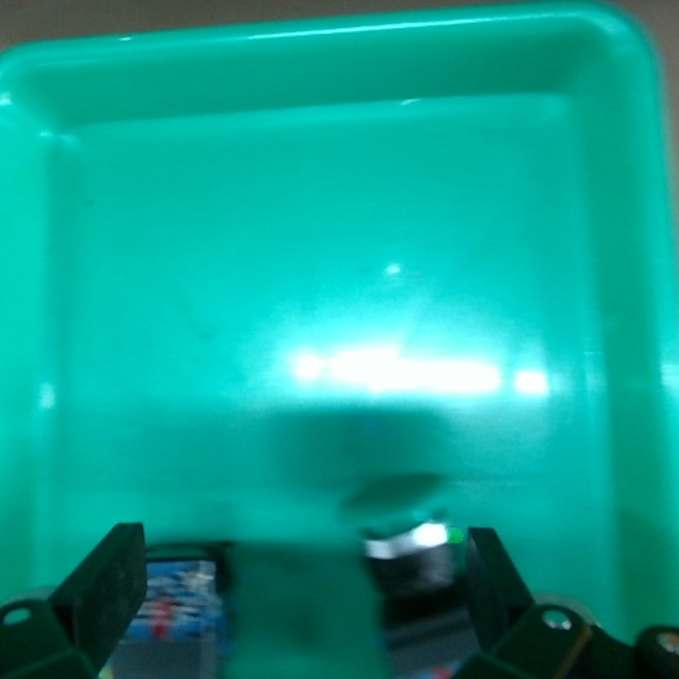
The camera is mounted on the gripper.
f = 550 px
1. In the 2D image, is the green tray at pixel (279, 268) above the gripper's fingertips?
Yes.
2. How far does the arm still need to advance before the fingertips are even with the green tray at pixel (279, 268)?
Roughly 5.9 cm.
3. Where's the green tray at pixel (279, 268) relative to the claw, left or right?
Left.
